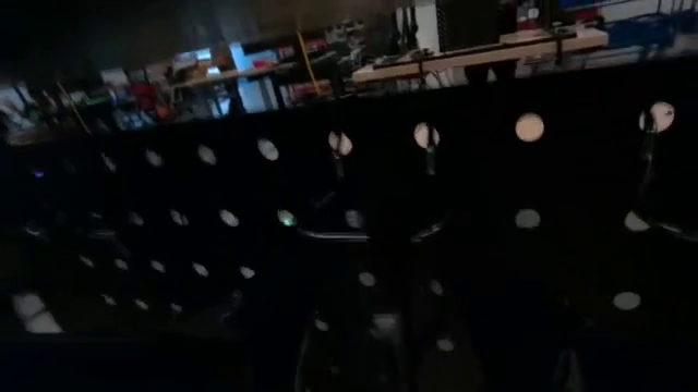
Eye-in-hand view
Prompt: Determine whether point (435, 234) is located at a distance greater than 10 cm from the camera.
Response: Yes

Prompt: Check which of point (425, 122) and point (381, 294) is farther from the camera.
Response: point (381, 294)

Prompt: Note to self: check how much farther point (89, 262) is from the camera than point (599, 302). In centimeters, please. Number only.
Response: 10.2

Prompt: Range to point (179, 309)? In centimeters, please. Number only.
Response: 21.5

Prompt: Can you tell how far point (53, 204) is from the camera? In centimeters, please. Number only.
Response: 21.0

